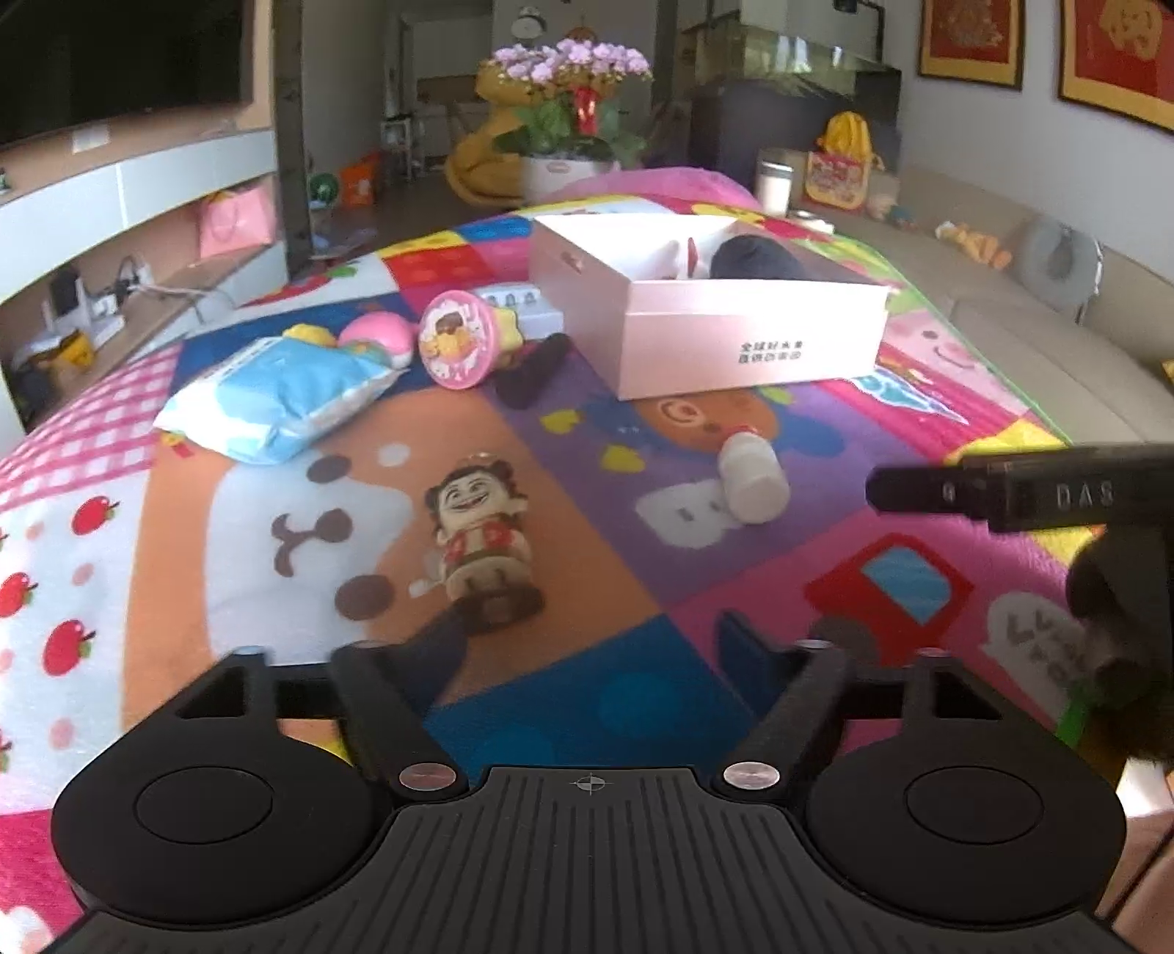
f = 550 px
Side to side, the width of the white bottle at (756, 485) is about three centimetres.
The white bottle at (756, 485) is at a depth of twenty-two centimetres.
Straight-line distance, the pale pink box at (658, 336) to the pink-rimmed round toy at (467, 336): ten centimetres.
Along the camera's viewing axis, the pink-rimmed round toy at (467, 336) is twenty-nine centimetres out.
